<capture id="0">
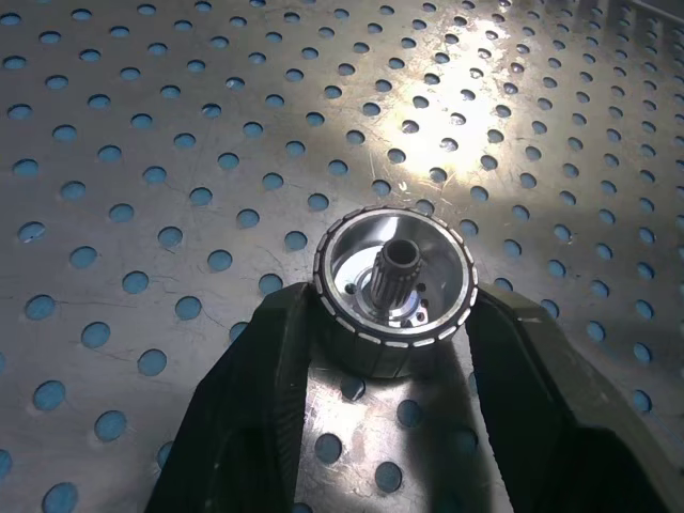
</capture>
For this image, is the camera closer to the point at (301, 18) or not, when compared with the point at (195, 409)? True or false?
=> False
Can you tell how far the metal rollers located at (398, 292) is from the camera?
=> 95 millimetres
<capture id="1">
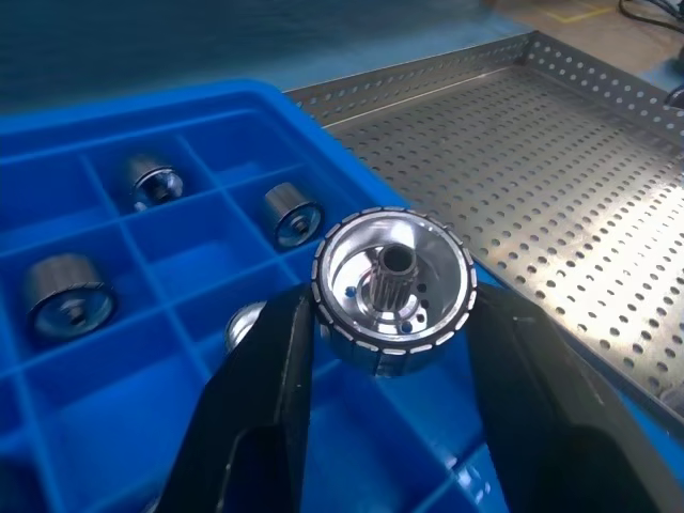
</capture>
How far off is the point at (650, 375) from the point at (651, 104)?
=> 362 millimetres
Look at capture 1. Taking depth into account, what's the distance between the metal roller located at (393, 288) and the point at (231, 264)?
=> 139 millimetres
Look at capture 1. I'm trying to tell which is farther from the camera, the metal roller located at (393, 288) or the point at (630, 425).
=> The metal roller located at (393, 288)
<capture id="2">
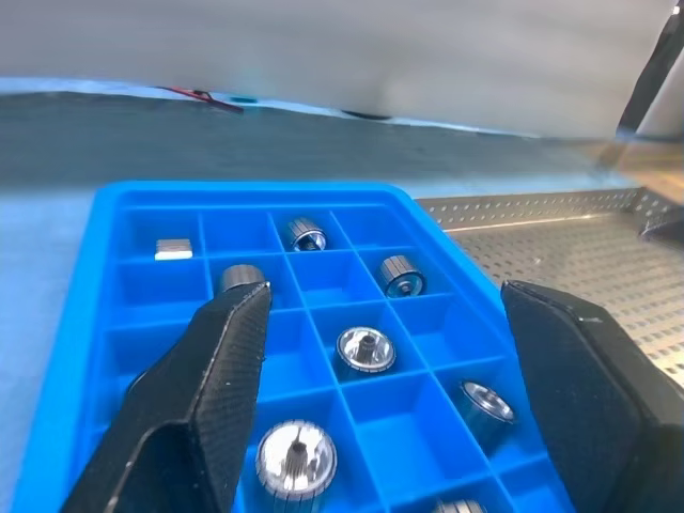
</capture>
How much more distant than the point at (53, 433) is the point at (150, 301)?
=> 107 millimetres
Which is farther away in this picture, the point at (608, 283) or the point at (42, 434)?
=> The point at (608, 283)
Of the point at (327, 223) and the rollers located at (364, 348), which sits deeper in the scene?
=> The point at (327, 223)
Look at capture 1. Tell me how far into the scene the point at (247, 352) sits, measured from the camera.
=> 73 millimetres
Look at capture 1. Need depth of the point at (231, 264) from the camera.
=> 211 millimetres
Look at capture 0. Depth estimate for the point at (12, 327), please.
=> 94 millimetres
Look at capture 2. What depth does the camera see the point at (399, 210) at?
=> 328 millimetres
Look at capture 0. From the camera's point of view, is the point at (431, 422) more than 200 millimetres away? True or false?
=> False
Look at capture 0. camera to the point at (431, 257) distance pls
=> 109 millimetres
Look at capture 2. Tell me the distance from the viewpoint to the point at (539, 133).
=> 792 millimetres
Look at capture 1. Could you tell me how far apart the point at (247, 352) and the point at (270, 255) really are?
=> 116 millimetres
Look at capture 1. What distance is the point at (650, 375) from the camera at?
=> 232 millimetres
